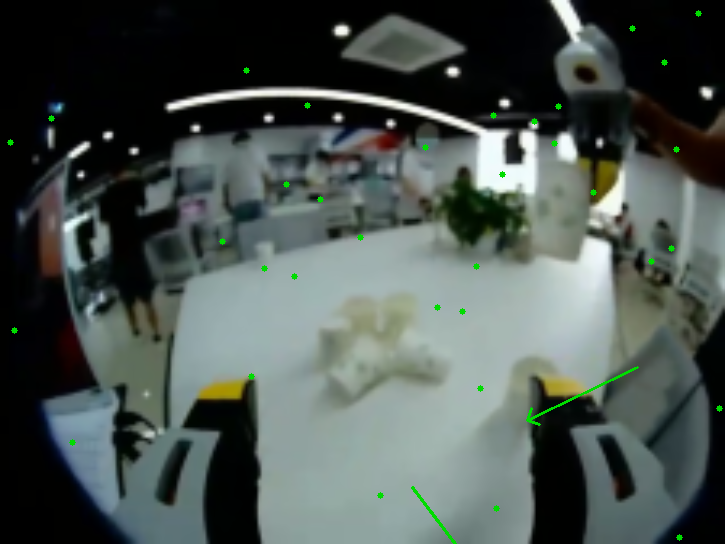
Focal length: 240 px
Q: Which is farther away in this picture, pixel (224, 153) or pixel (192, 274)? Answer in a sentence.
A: As for pixel (224, 153) and pixel (192, 274), the farther away is pixel (224, 153).
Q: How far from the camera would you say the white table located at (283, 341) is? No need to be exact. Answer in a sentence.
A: The camera's distance to the white table located at (283, 341) comes out to 463 mm.
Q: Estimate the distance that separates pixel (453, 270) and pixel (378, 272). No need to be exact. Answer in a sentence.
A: The 3D distance between pixel (453, 270) and pixel (378, 272) comes to 259 mm.
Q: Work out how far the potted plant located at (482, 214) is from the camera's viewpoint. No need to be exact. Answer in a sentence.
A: From the lens, the potted plant located at (482, 214) is about 801 mm away.
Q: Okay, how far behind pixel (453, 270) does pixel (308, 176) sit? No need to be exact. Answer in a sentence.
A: Pixel (308, 176) is farther from the camera than pixel (453, 270) by 2900 mm.
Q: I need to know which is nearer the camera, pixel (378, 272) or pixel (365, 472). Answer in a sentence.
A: In this photo, of pixel (378, 272) and pixel (365, 472), the one closer to the camera is pixel (365, 472).
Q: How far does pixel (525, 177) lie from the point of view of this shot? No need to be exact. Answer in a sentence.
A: Seen from the camera, pixel (525, 177) lies at a depth of 4430 mm.
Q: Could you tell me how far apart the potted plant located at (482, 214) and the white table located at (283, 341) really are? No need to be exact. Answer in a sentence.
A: The estimated distance from the white table located at (283, 341) to the potted plant located at (482, 214) is 746 mm.
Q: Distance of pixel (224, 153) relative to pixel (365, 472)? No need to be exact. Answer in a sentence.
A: Measured point to point, pixel (365, 472) and pixel (224, 153) are 5263 mm apart.
